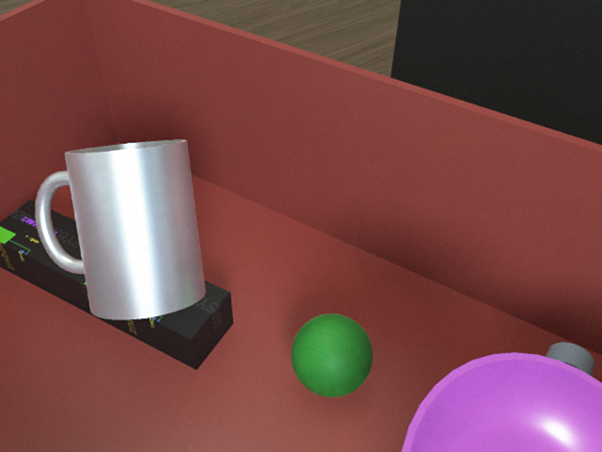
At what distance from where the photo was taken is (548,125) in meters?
0.71

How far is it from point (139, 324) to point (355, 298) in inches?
6.69

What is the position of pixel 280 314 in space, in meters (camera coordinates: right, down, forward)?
(-0.016, 0.070, 0.485)

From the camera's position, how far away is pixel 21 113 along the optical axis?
0.52 m

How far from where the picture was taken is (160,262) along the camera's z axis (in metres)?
0.38

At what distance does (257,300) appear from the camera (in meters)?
0.49

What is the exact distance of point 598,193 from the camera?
38.4 centimetres

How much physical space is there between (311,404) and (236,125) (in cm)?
24.1

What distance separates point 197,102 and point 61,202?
163 millimetres

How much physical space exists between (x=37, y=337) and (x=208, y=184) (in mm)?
212

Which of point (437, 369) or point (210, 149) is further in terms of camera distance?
point (210, 149)

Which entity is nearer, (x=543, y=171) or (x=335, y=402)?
(x=543, y=171)

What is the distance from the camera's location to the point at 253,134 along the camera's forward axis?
52.2 centimetres

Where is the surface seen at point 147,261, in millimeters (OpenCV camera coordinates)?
(-94, 22, 373)

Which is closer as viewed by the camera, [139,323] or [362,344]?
[362,344]

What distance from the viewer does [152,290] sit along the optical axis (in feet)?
1.24

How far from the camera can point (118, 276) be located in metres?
0.37
